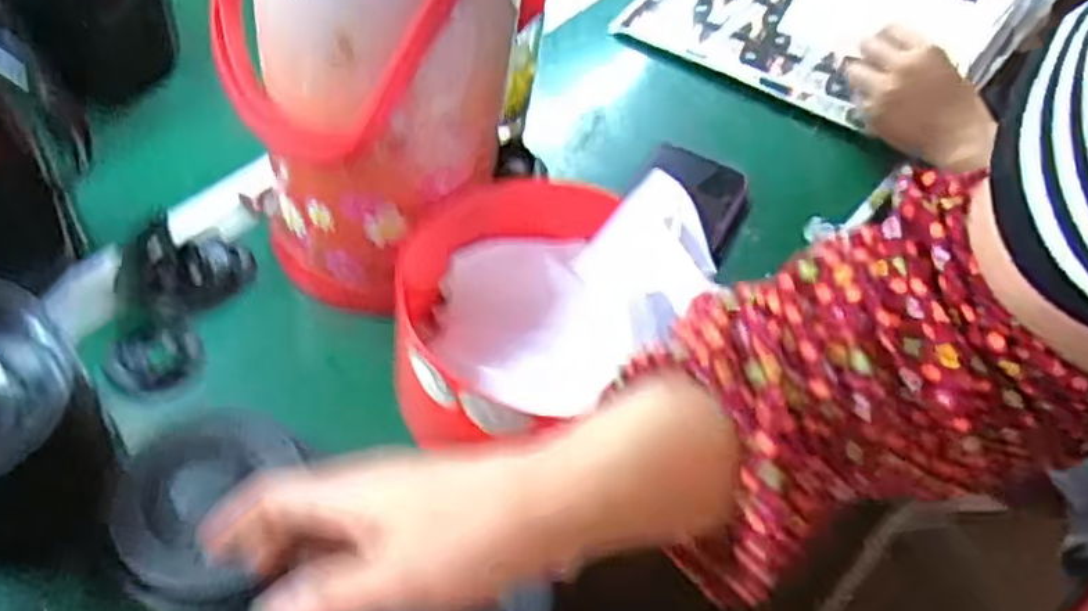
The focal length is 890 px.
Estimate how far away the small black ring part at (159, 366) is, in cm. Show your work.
Opposite edges: (104, 373), (202, 351)
Actual size: about 6.5 cm
Size in the image = sqrt((202 - 104)^2 + (373 - 351)^2) = 100 px
Distance from the camera = focal length * actual size / size in the image = 890 * 6.5 / 100 = 57.9 cm
